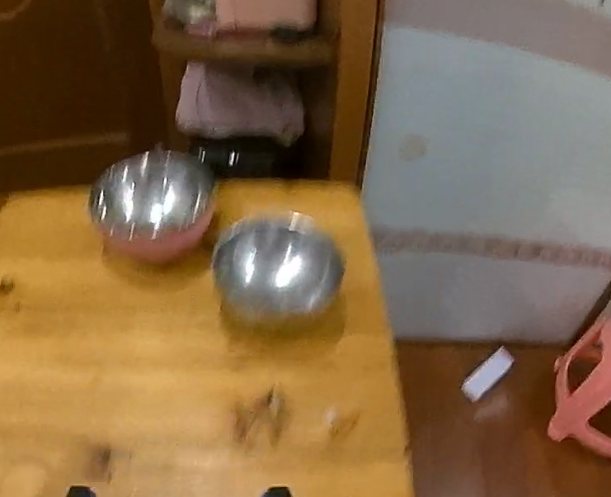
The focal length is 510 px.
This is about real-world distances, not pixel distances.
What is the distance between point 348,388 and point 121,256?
0.852ft

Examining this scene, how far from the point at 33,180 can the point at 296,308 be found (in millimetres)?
1490

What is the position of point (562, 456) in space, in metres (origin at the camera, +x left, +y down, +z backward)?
(-0.681, 0.459, -1.082)

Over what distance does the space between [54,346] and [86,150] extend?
49.79 inches

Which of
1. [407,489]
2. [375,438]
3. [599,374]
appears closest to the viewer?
[407,489]

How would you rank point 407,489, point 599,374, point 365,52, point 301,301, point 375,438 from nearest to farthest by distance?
point 407,489 → point 375,438 → point 301,301 → point 365,52 → point 599,374

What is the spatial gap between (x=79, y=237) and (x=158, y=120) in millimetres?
1065

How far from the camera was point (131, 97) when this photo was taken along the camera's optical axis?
140.4 cm

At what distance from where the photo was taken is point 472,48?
0.74 meters

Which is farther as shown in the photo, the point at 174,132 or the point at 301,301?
the point at 174,132

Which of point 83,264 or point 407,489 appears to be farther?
point 83,264

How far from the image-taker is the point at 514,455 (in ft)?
3.52

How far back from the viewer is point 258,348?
41.9 centimetres

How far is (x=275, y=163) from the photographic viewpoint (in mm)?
1123

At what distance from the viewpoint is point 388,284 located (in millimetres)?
1116

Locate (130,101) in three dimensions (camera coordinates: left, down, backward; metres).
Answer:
(0.493, -0.459, -1.415)

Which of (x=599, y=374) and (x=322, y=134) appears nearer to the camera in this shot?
(x=322, y=134)

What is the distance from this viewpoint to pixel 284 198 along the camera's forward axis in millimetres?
569

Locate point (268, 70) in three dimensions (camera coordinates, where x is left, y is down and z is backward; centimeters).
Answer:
(7.0, -44.2, -119.6)

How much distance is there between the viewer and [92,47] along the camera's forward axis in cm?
127.2

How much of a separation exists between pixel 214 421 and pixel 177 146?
1313mm

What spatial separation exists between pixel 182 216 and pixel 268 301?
0.401ft

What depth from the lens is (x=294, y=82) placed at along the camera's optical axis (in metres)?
1.17
